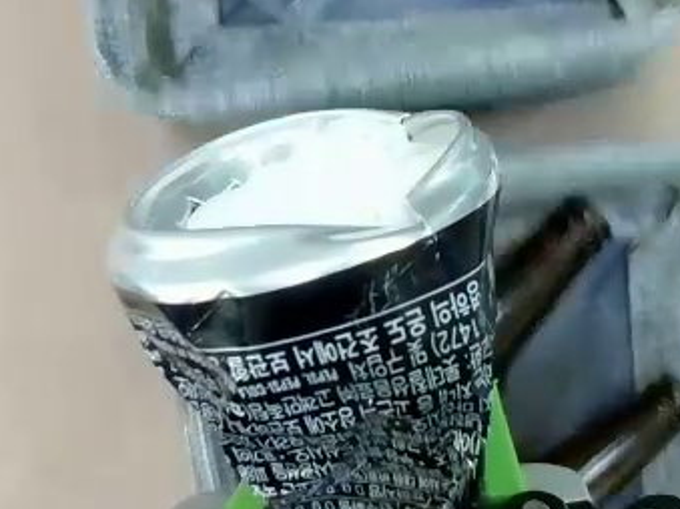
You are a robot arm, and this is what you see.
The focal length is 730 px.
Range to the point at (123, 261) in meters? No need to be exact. That's 0.09 meters.
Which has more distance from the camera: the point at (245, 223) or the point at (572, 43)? I'd go with the point at (572, 43).
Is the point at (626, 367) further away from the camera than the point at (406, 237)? yes
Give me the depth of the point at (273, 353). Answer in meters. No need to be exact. Looks like 0.09 meters.
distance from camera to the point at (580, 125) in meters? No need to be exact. I'd say 0.32 meters.
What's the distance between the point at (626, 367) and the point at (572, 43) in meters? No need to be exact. 0.17 meters or so.
